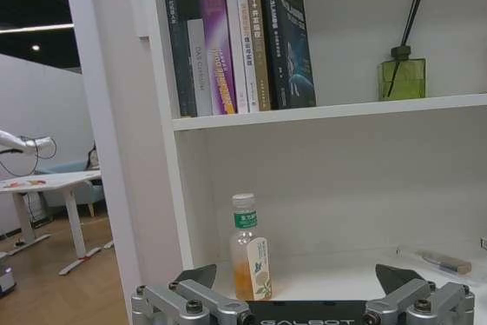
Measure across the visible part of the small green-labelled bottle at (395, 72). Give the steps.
Actual size ≈ 9.8 cm
Edges: (378, 72), (425, 72)
Size in the image = 425 - 378 = 47 px
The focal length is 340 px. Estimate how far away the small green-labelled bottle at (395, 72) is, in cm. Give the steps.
Depth = focal length × actual size / size in the image = 340 × 9.8 / 47 = 70.9 cm
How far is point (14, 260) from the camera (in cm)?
328.7
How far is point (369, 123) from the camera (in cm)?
78.6
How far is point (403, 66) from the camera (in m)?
0.722
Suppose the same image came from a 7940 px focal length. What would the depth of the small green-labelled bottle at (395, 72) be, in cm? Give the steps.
Depth = focal length × actual size / size in the image = 7940 × 9.8 / 47 = 1655.6 cm
